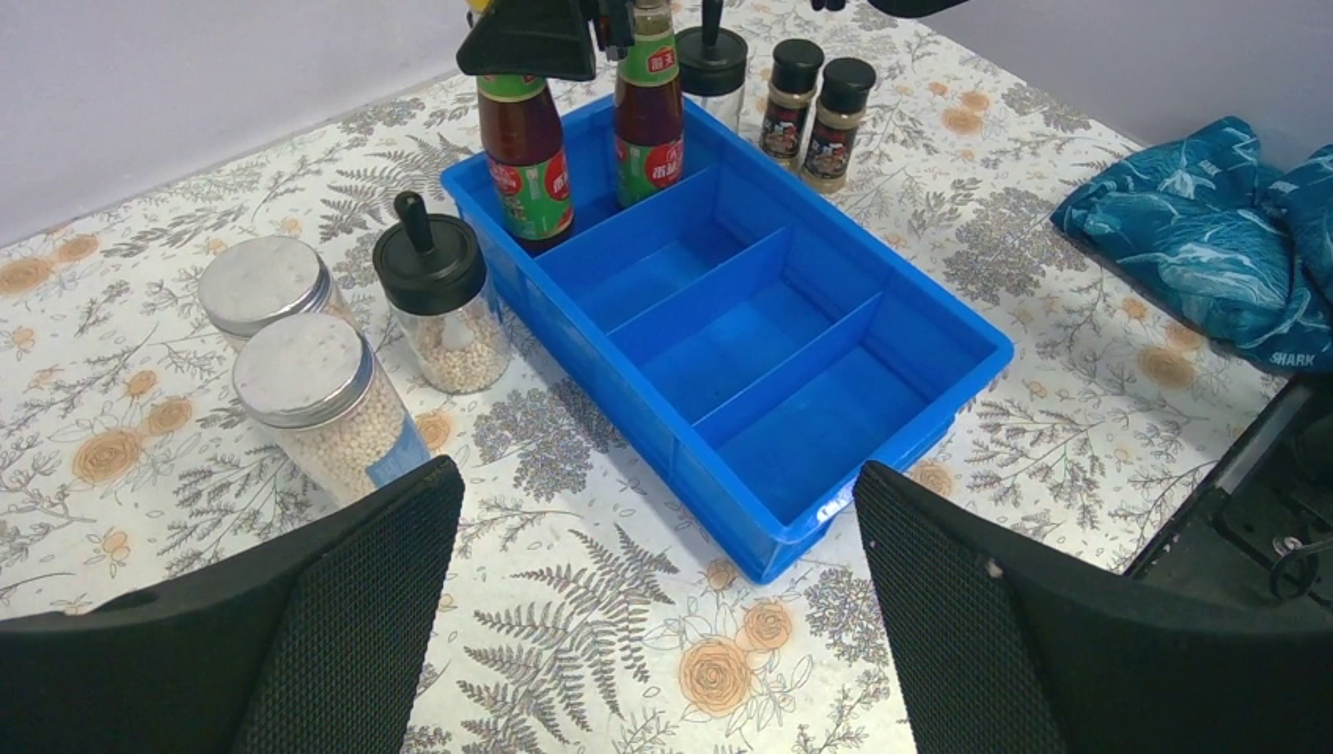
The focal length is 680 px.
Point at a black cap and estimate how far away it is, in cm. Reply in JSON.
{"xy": [428, 259], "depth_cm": 38.6}
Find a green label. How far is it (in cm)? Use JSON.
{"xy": [530, 187], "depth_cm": 45.1}
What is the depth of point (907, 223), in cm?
57.5
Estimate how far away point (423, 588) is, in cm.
12.4
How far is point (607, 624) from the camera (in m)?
0.39
